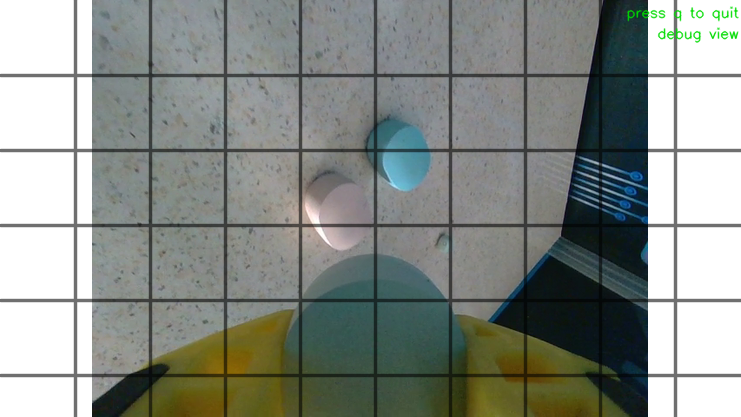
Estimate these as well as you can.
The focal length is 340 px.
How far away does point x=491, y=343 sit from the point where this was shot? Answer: 7 centimetres.
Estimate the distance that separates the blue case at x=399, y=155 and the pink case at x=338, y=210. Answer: 6 centimetres.
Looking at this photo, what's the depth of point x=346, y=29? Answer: 20 centimetres.
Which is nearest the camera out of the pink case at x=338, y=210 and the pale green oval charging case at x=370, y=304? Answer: The pale green oval charging case.
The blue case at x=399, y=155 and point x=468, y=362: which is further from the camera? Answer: The blue case at x=399, y=155.
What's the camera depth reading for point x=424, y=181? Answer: 32 centimetres.
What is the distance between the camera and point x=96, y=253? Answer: 17 centimetres.
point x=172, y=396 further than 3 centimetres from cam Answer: Yes.
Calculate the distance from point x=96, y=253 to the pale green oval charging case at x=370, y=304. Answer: 17 centimetres.
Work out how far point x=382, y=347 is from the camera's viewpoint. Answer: 7 centimetres.
